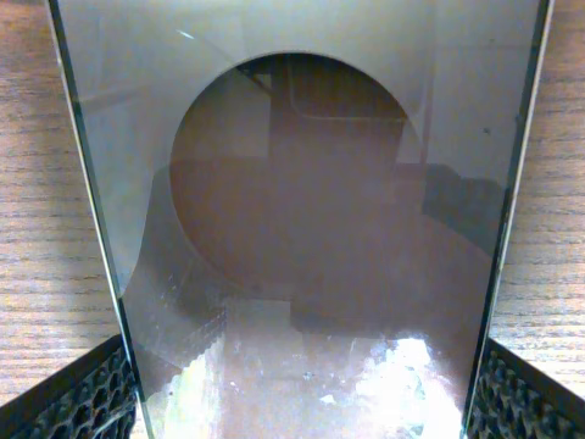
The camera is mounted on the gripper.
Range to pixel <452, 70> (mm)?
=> Around 71 millimeters.
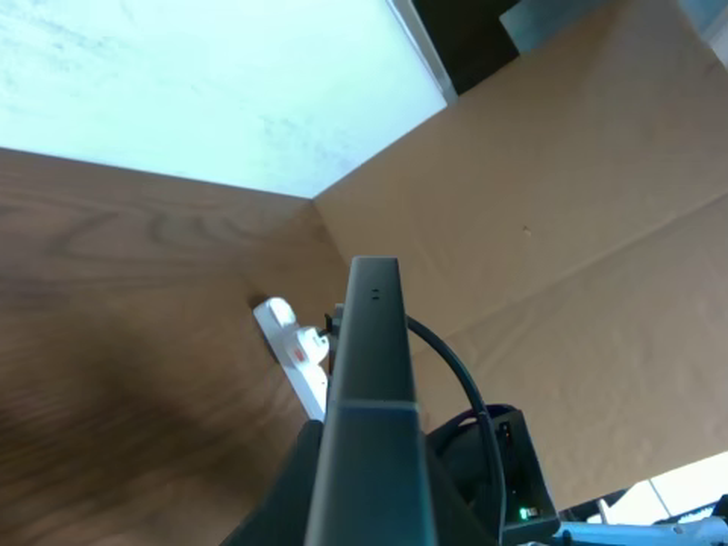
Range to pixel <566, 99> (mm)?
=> Around 902 millimeters.
